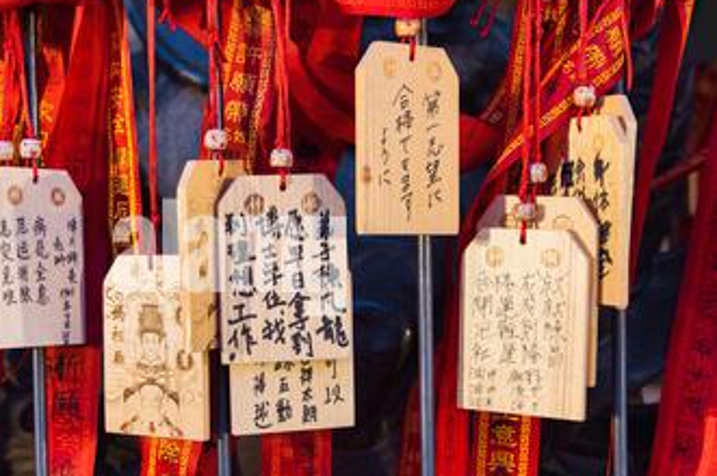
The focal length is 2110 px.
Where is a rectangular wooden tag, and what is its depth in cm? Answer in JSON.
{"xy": [406, 141], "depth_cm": 108.6}
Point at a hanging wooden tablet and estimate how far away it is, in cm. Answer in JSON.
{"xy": [605, 195], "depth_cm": 108.8}
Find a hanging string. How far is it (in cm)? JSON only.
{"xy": [152, 107], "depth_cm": 114.8}
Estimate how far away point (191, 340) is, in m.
1.089
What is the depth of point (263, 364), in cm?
109.8
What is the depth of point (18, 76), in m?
1.178
